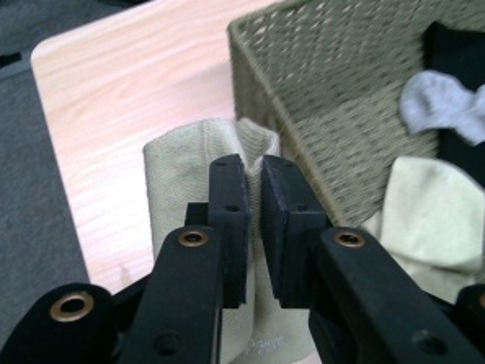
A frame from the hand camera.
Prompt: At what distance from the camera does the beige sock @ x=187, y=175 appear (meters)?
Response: 0.124 m

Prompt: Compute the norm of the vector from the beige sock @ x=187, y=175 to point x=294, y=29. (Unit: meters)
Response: 0.215 m

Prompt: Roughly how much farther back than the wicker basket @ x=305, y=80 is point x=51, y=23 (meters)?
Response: 0.863 m

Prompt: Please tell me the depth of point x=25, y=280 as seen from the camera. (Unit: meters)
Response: 0.918 m

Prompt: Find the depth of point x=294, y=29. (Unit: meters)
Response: 0.291 m

